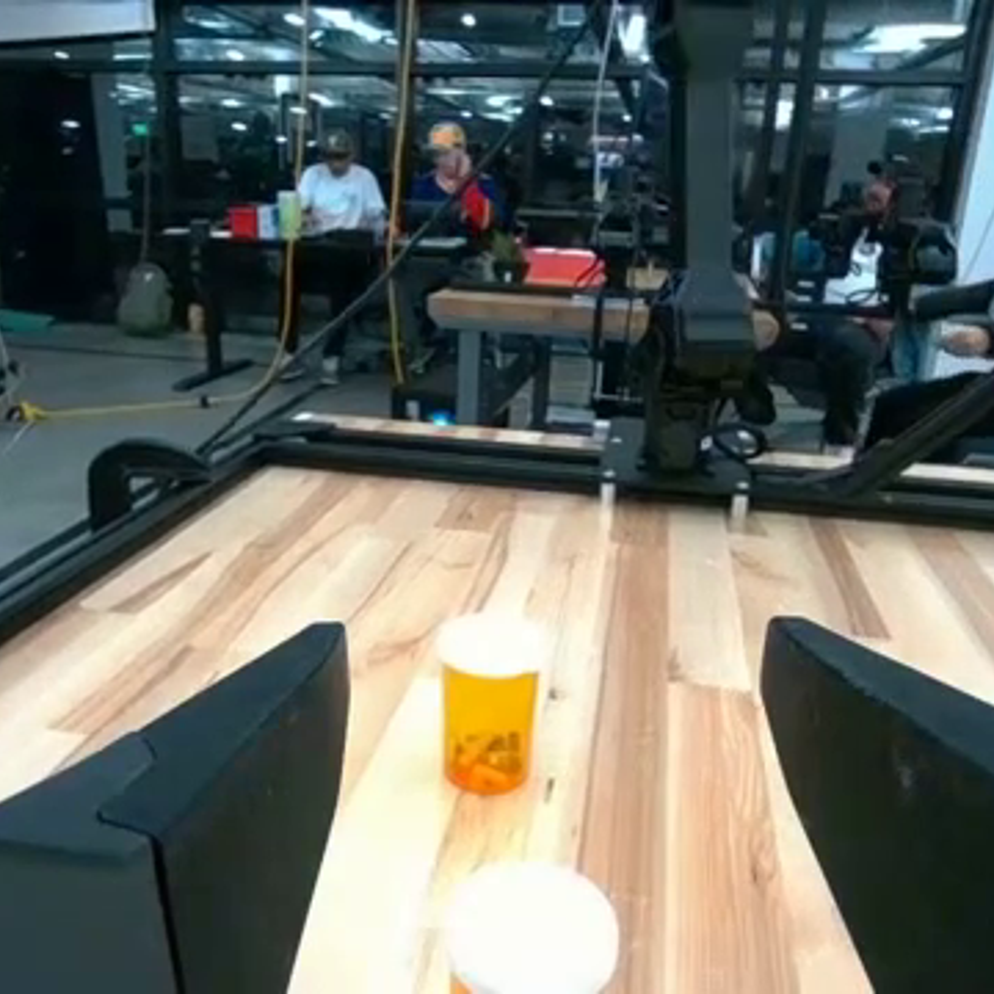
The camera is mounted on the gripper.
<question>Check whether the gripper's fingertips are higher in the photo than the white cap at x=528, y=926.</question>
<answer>yes</answer>
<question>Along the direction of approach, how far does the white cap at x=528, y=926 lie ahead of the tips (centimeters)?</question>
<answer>8.3</answer>
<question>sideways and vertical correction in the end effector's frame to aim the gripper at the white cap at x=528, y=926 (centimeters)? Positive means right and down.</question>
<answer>(0.1, 12.5)</answer>
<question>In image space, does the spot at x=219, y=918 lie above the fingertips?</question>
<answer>no</answer>
